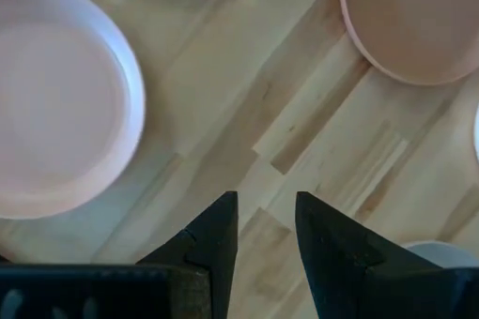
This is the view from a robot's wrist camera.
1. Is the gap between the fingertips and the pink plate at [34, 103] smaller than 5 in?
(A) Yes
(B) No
(B)
